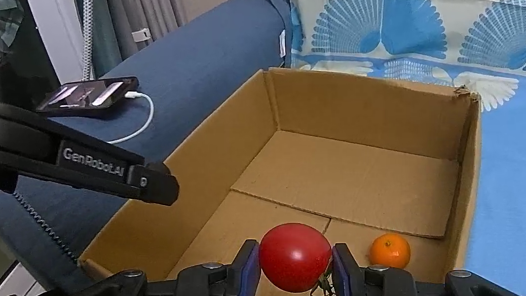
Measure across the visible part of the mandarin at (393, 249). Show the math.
True size ≈ 4.0 cm
Endpoints: (369, 247), (411, 252)
Size in the image = √((411 - 369)² + (252 - 247)²) = 42 px
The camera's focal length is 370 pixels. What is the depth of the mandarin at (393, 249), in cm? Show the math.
Depth = focal length · true size / size in the image = 370 · 4.0 / 42 = 35.2 cm
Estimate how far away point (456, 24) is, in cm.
60.7
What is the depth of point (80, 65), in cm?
103.8
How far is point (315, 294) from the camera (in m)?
0.337
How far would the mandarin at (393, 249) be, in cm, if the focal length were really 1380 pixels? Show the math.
Depth = focal length · true size / size in the image = 1380 · 4.0 / 42 = 131.4 cm
